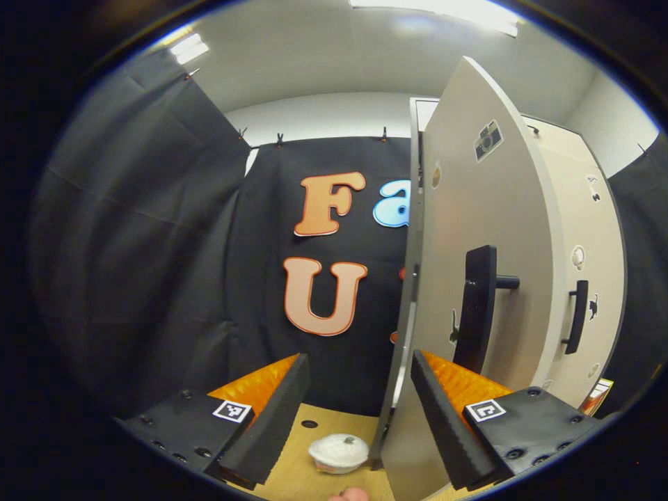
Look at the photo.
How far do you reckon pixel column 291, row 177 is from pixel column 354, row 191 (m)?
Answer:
0.305 meters
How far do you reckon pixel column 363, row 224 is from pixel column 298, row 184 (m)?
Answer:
0.355 meters
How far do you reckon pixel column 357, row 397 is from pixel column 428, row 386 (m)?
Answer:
0.853 meters
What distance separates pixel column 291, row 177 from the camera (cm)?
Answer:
93.4 centimeters
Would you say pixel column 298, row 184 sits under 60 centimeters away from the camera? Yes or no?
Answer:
no
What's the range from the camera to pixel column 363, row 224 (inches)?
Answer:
31.8 inches
